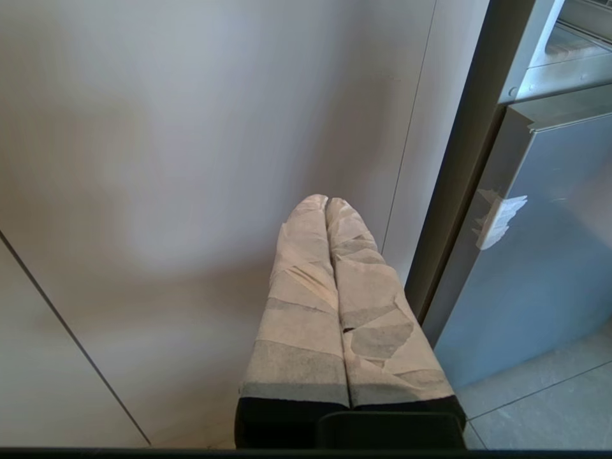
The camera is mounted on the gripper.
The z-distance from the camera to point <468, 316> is 74.2 cm.
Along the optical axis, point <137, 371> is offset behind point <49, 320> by 14.0 cm.
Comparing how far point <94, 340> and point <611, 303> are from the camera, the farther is point <611, 303>.
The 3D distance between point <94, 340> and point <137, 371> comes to 11.1 cm.
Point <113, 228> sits 42.5 cm from the camera.
